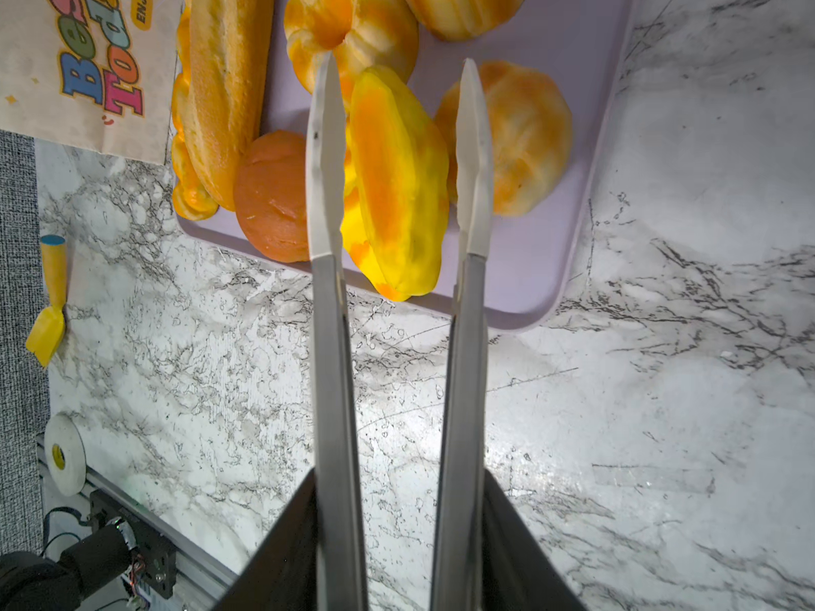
Question: Without touching the camera, which way should the round brown bun be moved sideways so that it's centred horizontally in the frame?
Answer: right

Question: which way vertically in the image should the gripper go to back away from the round brown bun, down or up?
Answer: down

Question: To reach the round brown bun in this image, which way should the lilac tray at pixel (561, 36) go vertically?
Answer: down

Question: Answer right or left: which side of the lilac tray at pixel (561, 36) is the gripper on in the image?
Answer: left

